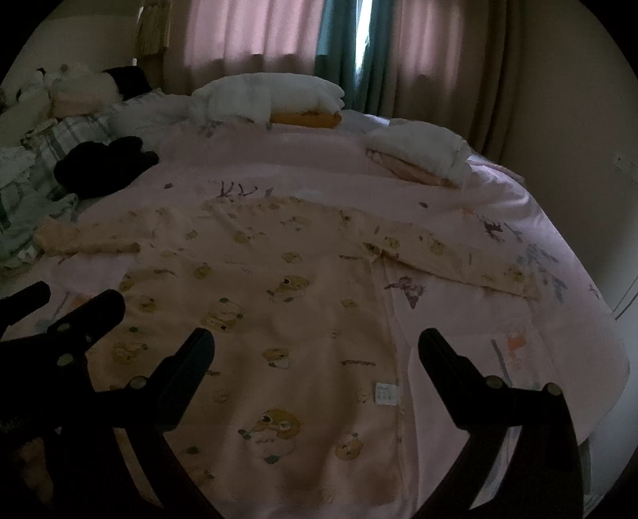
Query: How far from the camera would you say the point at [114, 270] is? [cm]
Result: The camera is 27.1 cm from the point at [114, 270].
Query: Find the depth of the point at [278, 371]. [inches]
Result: Its depth is about 7.8 in.
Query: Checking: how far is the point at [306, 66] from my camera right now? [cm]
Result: Around 105.2 cm.
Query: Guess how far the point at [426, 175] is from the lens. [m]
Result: Estimated at 0.540 m.
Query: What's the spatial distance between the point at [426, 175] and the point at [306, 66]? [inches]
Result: I get 41.7 in.
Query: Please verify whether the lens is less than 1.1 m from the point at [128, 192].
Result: yes
